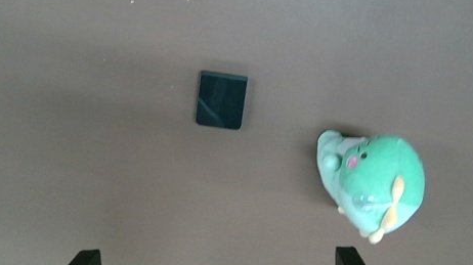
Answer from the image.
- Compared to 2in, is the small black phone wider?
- yes
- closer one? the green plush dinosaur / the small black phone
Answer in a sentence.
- The green plush dinosaur sits closer.
